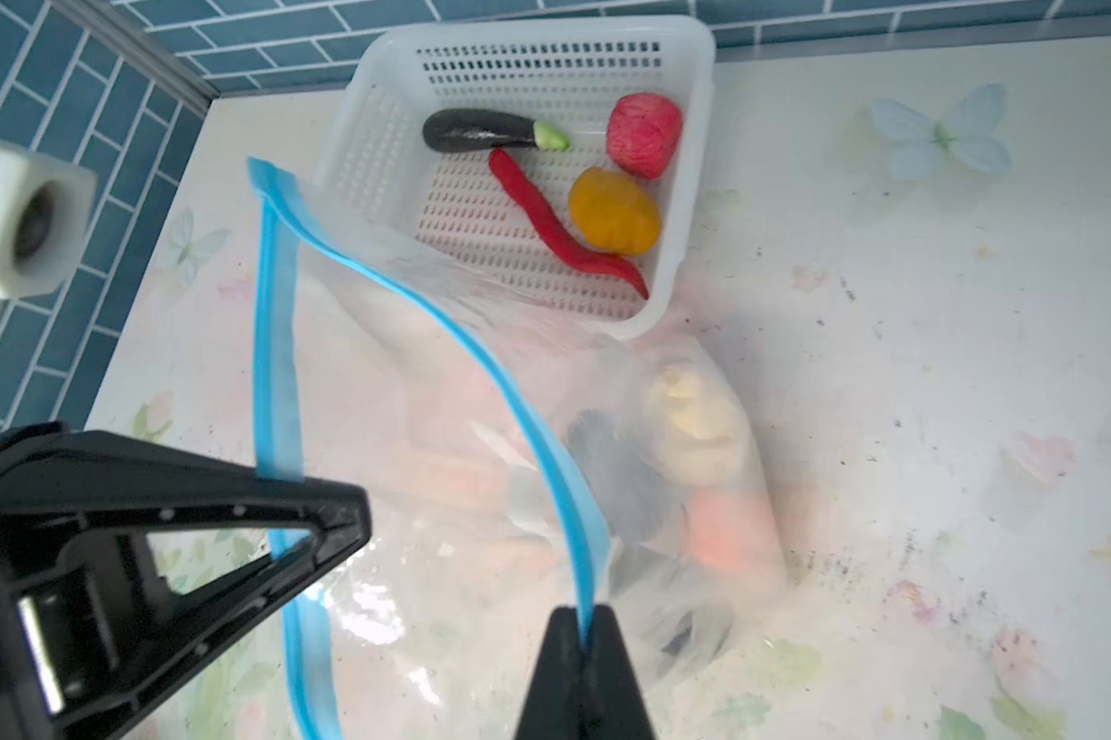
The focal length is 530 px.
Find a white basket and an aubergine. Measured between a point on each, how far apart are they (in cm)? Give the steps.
White basket: at (549, 68), depth ≈ 52.0 cm
Aubergine: at (460, 128), depth ≈ 56.6 cm
Offset across the image ≈ 10.4 cm
Depth offset = 56.6 - 52.0 = 4.6 cm
Distance = √(offset across the image² + depth offset²) = √(10.4² + 4.6²) = 11.4 cm
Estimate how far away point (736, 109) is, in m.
0.531
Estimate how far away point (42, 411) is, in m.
0.640
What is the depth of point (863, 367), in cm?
42.5
